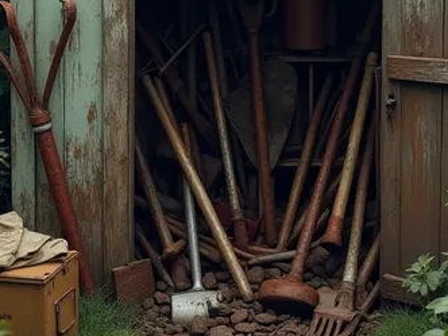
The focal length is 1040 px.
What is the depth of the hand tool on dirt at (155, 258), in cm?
591.4
